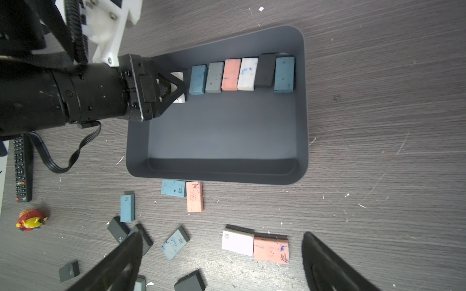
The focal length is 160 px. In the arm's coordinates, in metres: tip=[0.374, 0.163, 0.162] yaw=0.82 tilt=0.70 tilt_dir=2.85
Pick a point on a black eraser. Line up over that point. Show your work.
Black eraser: pixel (68, 272)
Spot straight below the gripper: (263, 200)
Gap right in the image ~ -0.383 m
Gap up in the image ~ -0.148 m
Image right, in the arm's axes = (cos(yaw), sin(yaw)) = (cos(0.82), sin(0.82)) = (0.682, 0.731)
Image up, in the arm's axes = (-sin(yaw), cos(yaw)) = (-0.731, 0.682)
Move = gap right * image right + gap up * image up = -0.383 * (0.682, 0.731) + (-0.148) * (-0.731, 0.682) = (-0.153, -0.381) m
Target = tip + move = (0.374, 0.163) + (-0.153, -0.381) = (0.221, -0.218) m
Length of the move = sqrt((-0.153)**2 + (-0.381)**2) = 0.411 m
Lined up to begin with (within 0.02 m)? 0.411 >= 0.02, so no
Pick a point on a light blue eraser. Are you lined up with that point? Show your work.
Light blue eraser: pixel (173, 188)
Spot straight below the gripper: (263, 200)
Gap right in the image ~ -0.146 m
Gap up in the image ~ 0.011 m
Image right, in the arm's axes = (cos(yaw), sin(yaw)) = (cos(0.82), sin(0.82)) = (0.682, 0.731)
Image up, in the arm's axes = (-sin(yaw), cos(yaw)) = (-0.731, 0.682)
Move = gap right * image right + gap up * image up = -0.146 * (0.682, 0.731) + 0.011 * (-0.731, 0.682) = (-0.108, -0.099) m
Target = tip + move = (0.374, 0.163) + (-0.108, -0.099) = (0.266, 0.064) m
Length of the move = sqrt((-0.108)**2 + (-0.099)**2) = 0.147 m
Lined up (within 0.02 m)? 0.147 >= 0.02, so no
